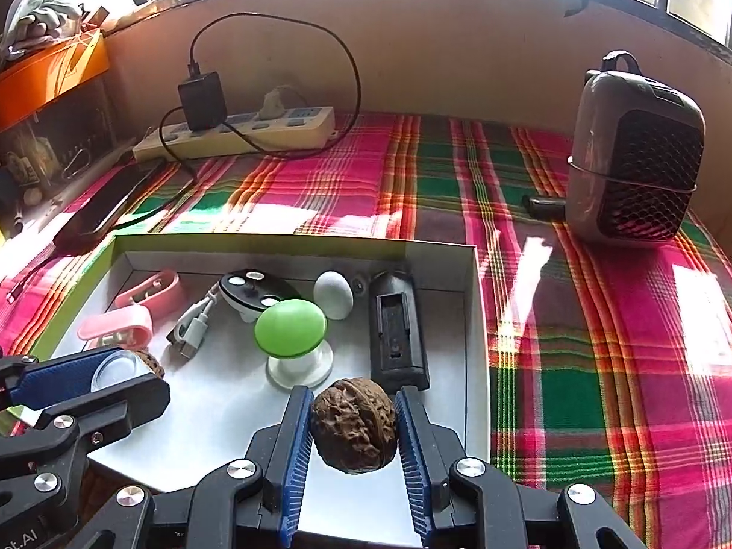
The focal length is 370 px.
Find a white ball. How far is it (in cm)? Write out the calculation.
Location: (331, 290)
Edge pixels: (318, 277), (349, 313)
Apparent span = √((349 - 318)² + (313 - 277)²) = 48 px
True span ≈ 2.5 cm
Distance = focal length · true span / apparent span = 370 · 2.5 / 48 = 19.3 cm
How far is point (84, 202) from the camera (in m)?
0.356
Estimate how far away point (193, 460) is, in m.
0.154
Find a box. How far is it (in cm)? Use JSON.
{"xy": [224, 396], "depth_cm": 17.6}
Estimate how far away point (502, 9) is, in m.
0.299
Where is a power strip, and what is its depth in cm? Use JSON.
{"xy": [304, 127], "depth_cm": 35.1}
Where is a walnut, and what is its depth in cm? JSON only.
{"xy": [354, 418], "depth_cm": 10.2}
